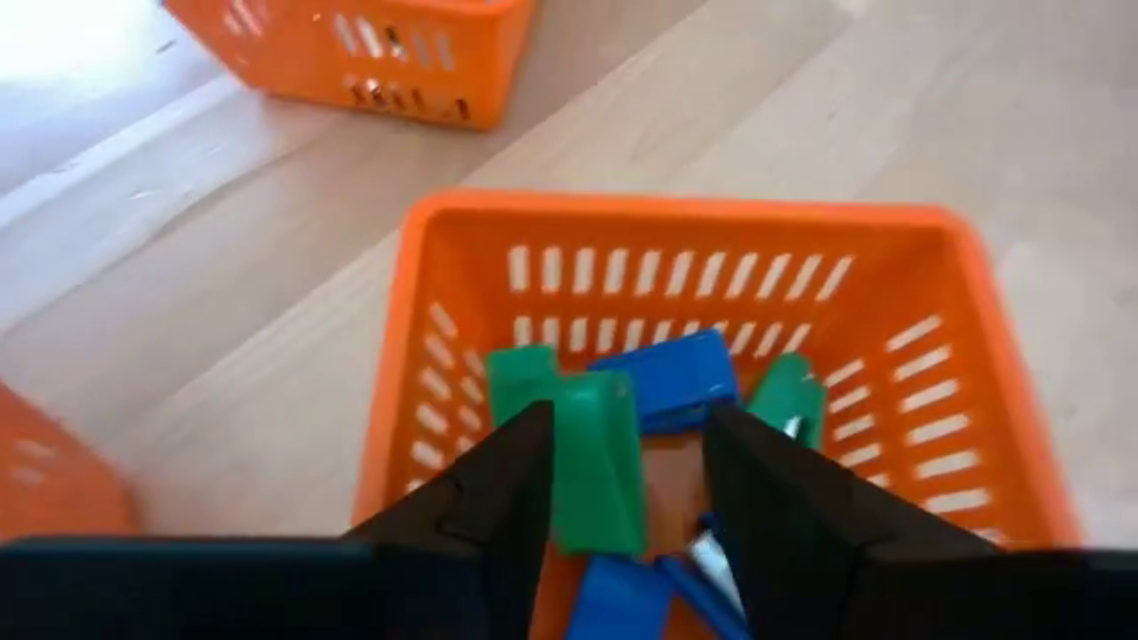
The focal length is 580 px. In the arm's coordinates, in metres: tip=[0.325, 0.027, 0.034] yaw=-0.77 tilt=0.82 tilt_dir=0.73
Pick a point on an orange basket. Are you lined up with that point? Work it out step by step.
Orange basket: at (712, 240)
Where the gripper would land if lowered straight down: (623, 434)
Offset right in the picture ≈ 0.018 m
Offset up in the picture ≈ 0.038 m
Picture right, in the arm's axes = (cos(yaw), sin(yaw)) = (cos(-0.77), sin(-0.77)) = (0.718, -0.696)
Picture up, in the arm's axes = (-sin(yaw), cos(yaw)) = (0.696, 0.718)
Move = offset right × picture right + offset up × picture up = 0.018 × (0.718, -0.696) + 0.038 × (0.696, 0.718) = (0.039, 0.015) m
Target = tip + move = (0.325, 0.027) + (0.039, 0.015) = (0.364, 0.042) m
Distance to move = √(0.039² + 0.015²) = 0.042 m
Lined up (within 0.02 m)? 0.042 ≥ 0.02, so no
